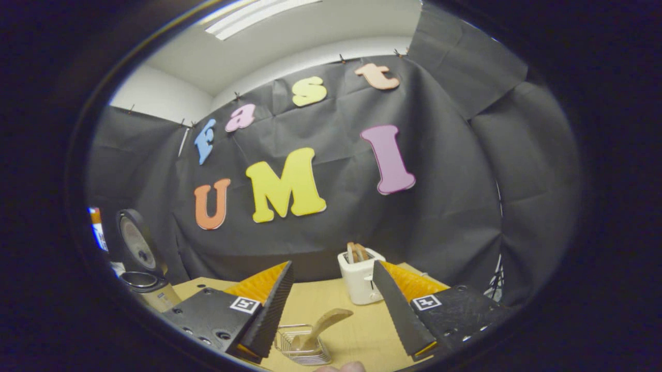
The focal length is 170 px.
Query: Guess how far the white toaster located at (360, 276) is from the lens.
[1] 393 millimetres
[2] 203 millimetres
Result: 1
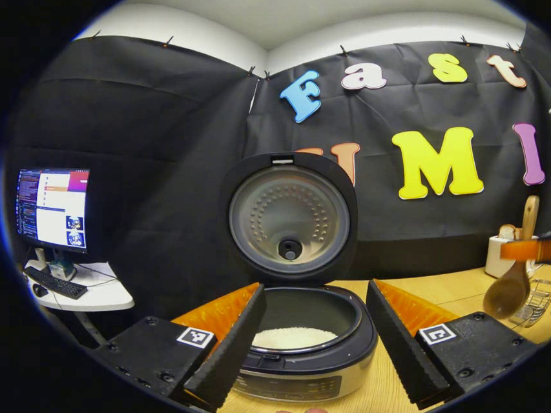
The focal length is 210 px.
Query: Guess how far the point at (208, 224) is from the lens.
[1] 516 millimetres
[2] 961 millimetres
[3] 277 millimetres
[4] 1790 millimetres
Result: 2
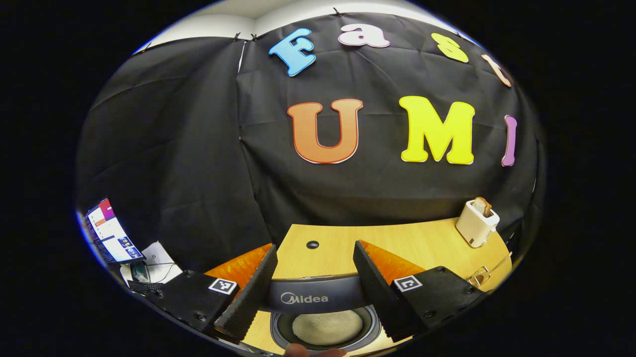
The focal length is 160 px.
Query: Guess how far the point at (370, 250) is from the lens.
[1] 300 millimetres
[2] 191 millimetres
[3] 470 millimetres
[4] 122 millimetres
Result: 4
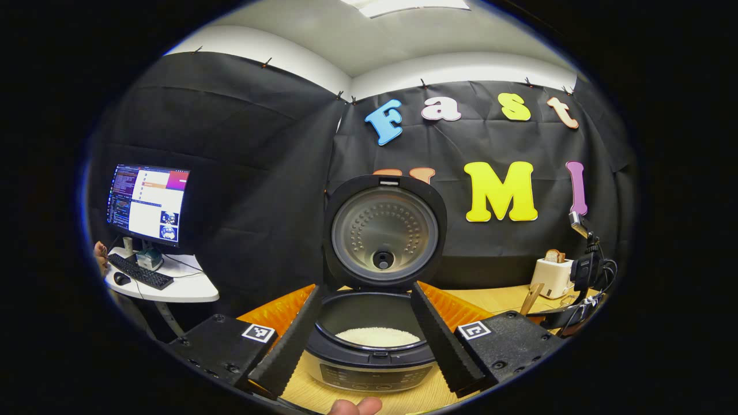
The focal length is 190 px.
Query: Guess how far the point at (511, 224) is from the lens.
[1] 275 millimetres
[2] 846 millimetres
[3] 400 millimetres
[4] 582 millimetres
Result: 4
